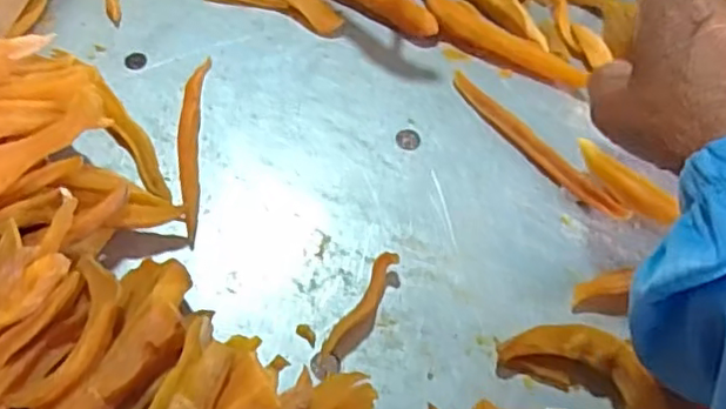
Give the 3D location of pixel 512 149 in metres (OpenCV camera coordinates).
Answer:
(0.089, -0.034, 0.464)

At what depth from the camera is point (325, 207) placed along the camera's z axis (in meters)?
0.430

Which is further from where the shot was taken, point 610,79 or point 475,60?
point 475,60

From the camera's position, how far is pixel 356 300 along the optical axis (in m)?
0.401

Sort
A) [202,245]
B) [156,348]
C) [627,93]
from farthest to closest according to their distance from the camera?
[202,245] > [627,93] > [156,348]

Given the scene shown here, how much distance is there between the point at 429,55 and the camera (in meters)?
0.497

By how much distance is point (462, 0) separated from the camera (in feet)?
1.689

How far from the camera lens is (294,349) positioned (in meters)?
0.384

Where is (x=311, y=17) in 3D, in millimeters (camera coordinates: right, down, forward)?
(-38, -130, 500)

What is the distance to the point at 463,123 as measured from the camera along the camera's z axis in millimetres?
470

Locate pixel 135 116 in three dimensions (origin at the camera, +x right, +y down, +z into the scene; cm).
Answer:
(-14.5, -5.6, 44.7)

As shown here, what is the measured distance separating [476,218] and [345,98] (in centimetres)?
11.3

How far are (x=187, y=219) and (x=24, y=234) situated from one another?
0.298 feet

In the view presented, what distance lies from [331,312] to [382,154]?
0.361 feet

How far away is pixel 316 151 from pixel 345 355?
131mm

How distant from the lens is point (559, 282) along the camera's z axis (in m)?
0.421

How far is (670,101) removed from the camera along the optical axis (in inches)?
13.82

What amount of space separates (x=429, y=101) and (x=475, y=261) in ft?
0.370

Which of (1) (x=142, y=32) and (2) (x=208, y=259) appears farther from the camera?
(1) (x=142, y=32)

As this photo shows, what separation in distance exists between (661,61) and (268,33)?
0.818 feet

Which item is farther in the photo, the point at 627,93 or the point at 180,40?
the point at 180,40

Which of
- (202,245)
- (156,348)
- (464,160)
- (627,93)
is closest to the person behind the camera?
(156,348)

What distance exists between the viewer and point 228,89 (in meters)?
0.468
